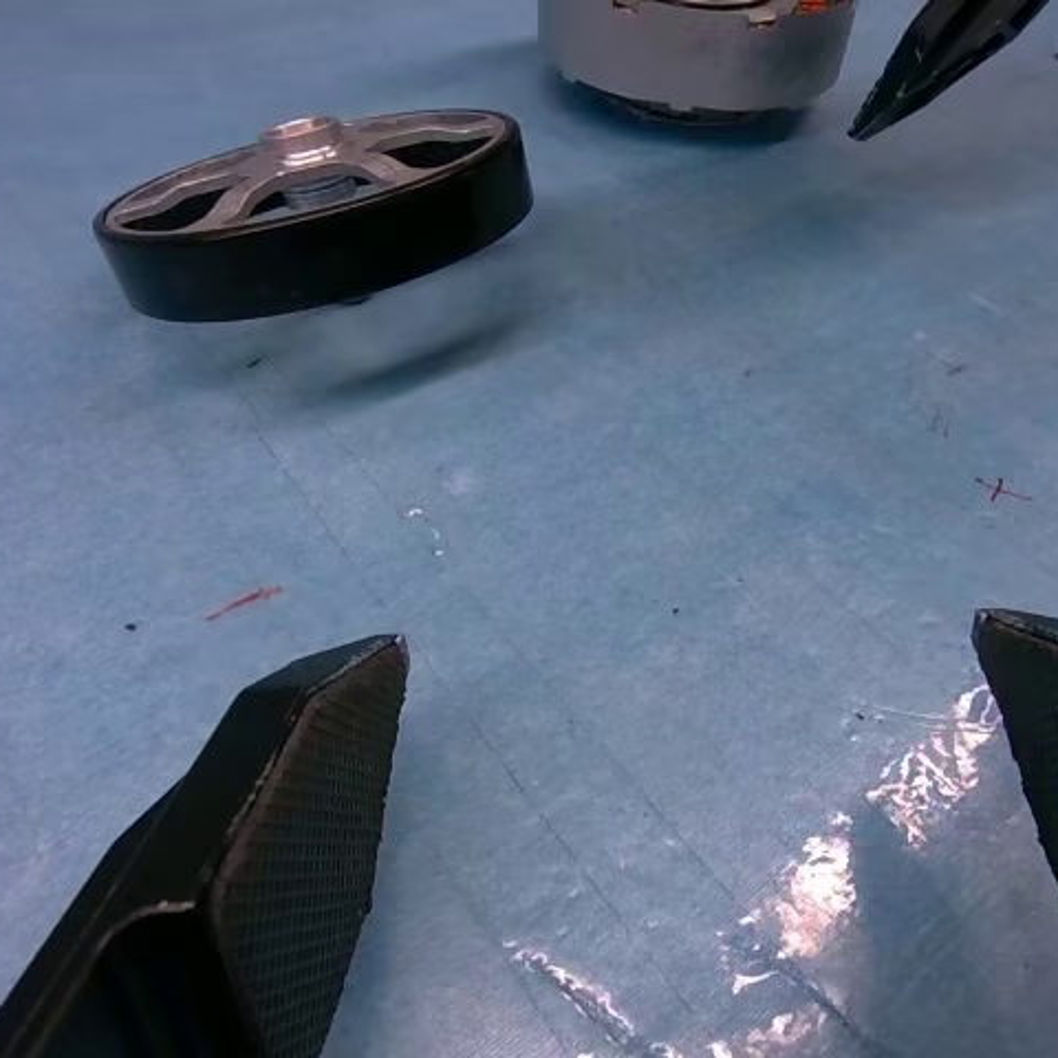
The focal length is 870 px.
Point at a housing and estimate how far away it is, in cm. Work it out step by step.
Location: (699, 49)
Edges: (549, 63), (840, 63)
Apparent size = 840 - 549 = 291 px
Physical size ≈ 8.3 cm
Distance = focal length * physical size / apparent size = 870 * 8.3 / 291 = 24.8 cm
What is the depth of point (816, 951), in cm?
10.1
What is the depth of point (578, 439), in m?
0.16
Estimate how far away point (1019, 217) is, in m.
0.23
